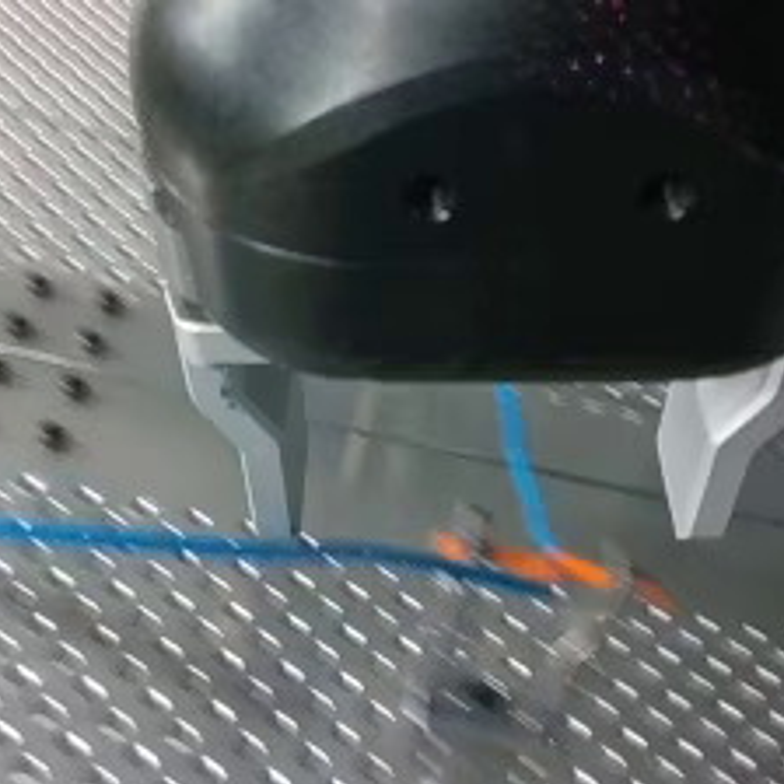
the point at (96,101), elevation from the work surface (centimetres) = 0.0
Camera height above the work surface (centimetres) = 28.9
